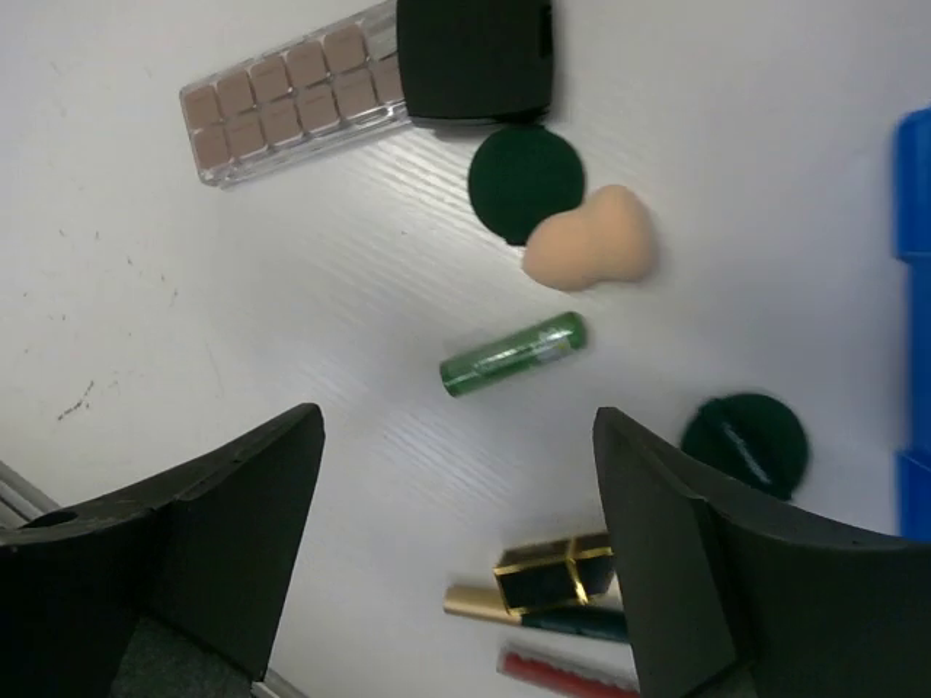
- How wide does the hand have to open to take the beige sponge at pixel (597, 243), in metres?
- About 0.032 m across.
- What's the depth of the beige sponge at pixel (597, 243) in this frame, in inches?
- It's 9.0 in away.
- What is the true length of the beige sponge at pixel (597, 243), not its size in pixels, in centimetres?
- Around 5.2 cm, longest side.
